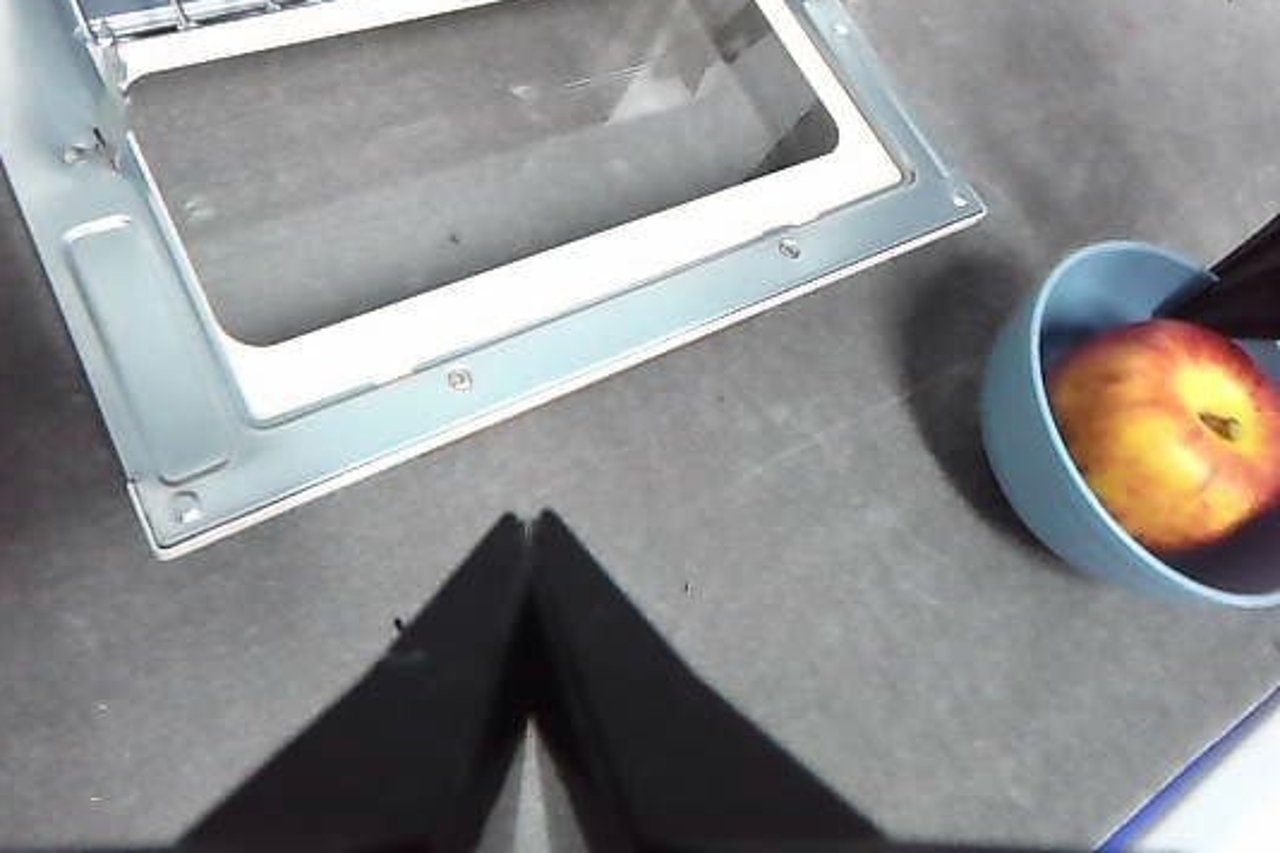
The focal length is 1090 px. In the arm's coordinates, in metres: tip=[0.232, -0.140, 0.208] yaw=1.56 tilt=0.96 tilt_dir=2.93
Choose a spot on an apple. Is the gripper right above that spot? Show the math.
Apple: at (1166, 410)
Going straight down, the gripper lands at: (329, 790)
Error right in the image ≈ 0.245 m
Error up in the image ≈ 0.112 m
Image right, in the arm's axes = (cos(yaw), sin(yaw)) = (cos(1.56), sin(1.56)) = (0.011, 1.000)
Image up, in the arm's axes = (-sin(yaw), cos(yaw)) = (-1.000, 0.011)
Move = error right * image right + error up * image up = 0.245 * (0.011, 1.000) + 0.112 * (-1.000, 0.011) = (-0.109, 0.246) m
New position = tip + move = (0.232, -0.140) + (-0.109, 0.246) = (0.123, 0.106) m
Distance to move = sqrt((-0.109)^2 + 0.246^2) = 0.269 m
Lined up (within 0.02 m)? 0.269 >= 0.02, so no
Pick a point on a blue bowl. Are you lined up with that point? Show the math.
Blue bowl: at (1106, 283)
Going straight down, the gripper lands at: (329, 790)
Error right in the image ≈ 0.258 m
Error up in the image ≈ 0.173 m
Image right, in the arm's axes = (cos(yaw), sin(yaw)) = (cos(1.56), sin(1.56)) = (0.011, 1.000)
Image up, in the arm's axes = (-sin(yaw), cos(yaw)) = (-1.000, 0.011)
Move = error right * image right + error up * image up = 0.258 * (0.011, 1.000) + 0.173 * (-1.000, 0.011) = (-0.170, 0.260) m
New position = tip + move = (0.232, -0.140) + (-0.170, 0.260) = (0.062, 0.120) m
Distance to move = sqrt((-0.170)^2 + 0.260^2) = 0.311 m
Lined up (within 0.02 m)? 0.311 >= 0.02, so no
